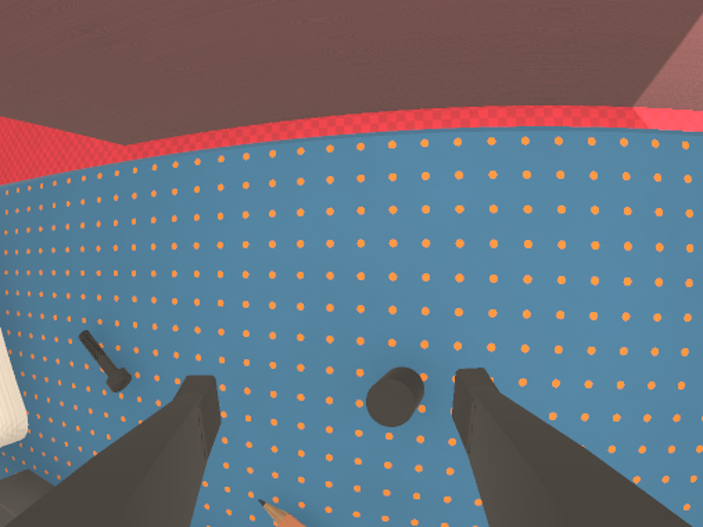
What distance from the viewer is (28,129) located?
1.449 metres

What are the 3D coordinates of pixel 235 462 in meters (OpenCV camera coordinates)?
(-0.046, 0.080, 0.187)

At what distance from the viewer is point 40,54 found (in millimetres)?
635

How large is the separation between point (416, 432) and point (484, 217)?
0.076 meters

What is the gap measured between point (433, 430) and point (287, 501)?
66mm

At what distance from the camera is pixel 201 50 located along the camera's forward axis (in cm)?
71.3

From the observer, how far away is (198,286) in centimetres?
19.1

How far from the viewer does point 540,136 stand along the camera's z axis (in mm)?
153

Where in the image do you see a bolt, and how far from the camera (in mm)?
(115, 373), 194 mm

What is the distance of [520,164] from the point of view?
15.5 cm

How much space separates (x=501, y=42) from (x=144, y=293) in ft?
2.216

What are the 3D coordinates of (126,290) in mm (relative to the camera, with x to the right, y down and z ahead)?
(-97, 11, 202)

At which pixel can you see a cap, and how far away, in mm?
[395, 397], 149 mm

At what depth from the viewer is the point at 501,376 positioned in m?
0.157

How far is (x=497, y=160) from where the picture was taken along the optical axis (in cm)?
15.7
